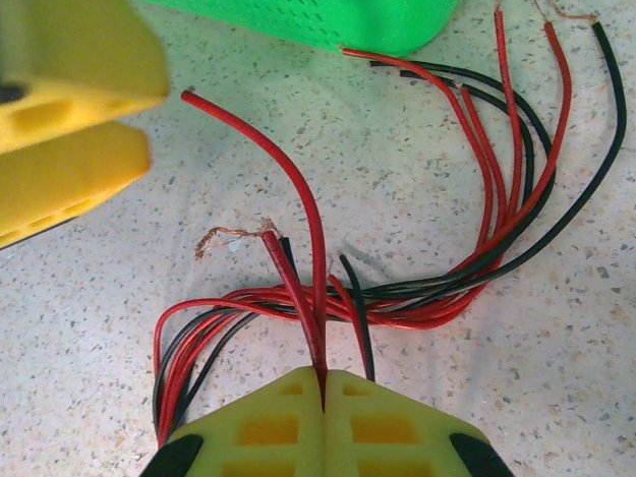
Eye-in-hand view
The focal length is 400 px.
1. Find the distance between the point at 575,244 and the camera.
Options: 7.3 cm | 15.8 cm
15.8 cm
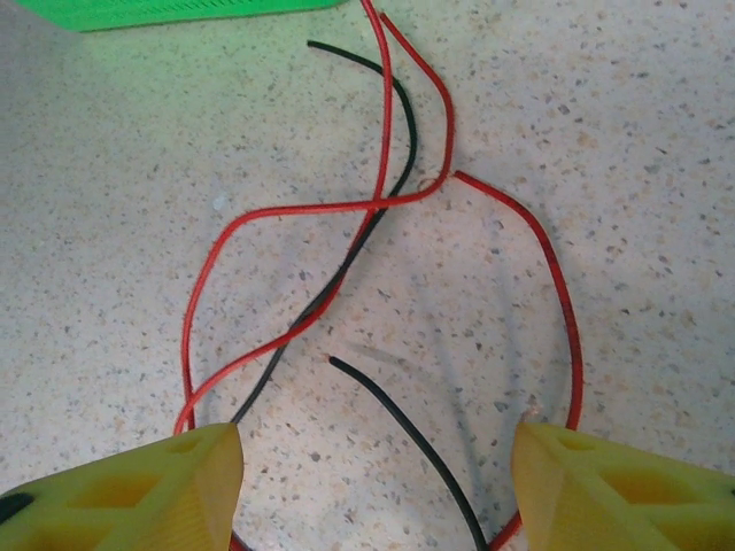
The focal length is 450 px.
2. Find the distance between the point at 200,28 and the camera.
Options: 29.4 cm | 15.6 cm | 55.4 cm | 8.3 cm
29.4 cm
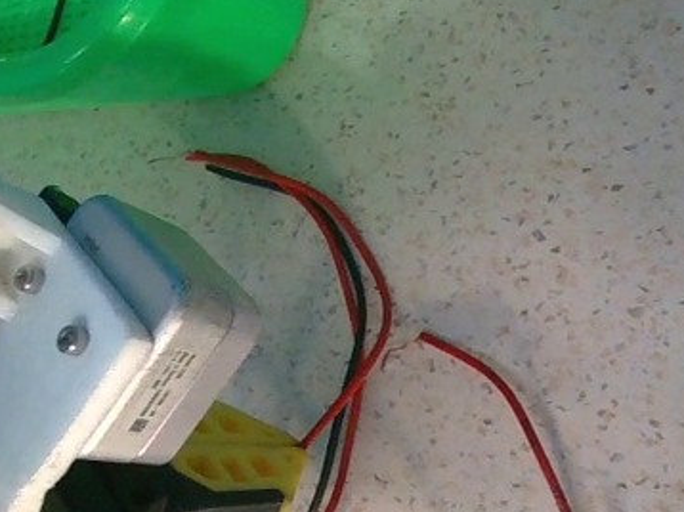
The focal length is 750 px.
3. Find the distance between the point at 180,199 and the camera.
Options: 100.1 cm | 58.2 cm | 33.8 cm
33.8 cm
